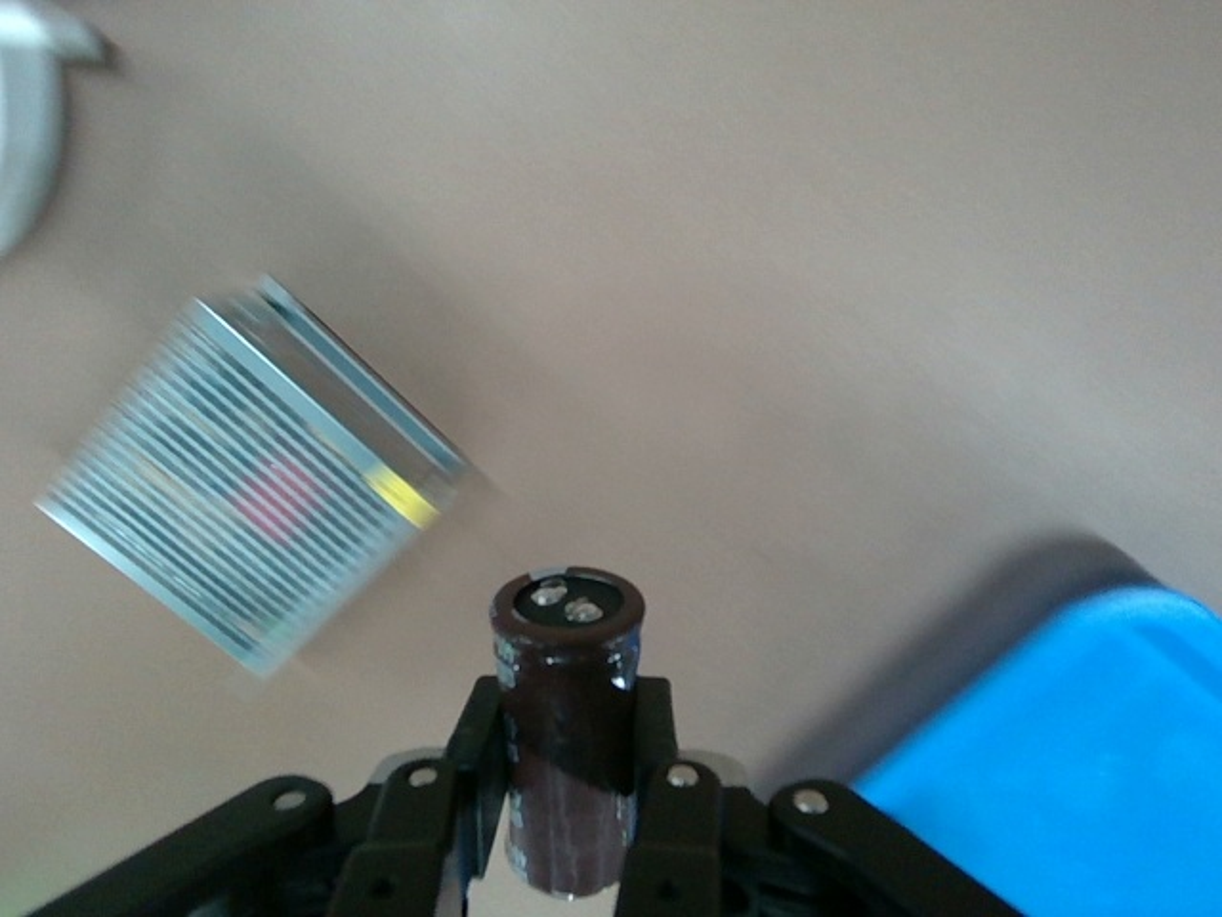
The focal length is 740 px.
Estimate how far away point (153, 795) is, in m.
0.369
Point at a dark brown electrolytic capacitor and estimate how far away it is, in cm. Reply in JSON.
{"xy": [566, 625], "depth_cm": 13.8}
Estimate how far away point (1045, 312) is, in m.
0.269
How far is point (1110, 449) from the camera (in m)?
0.286
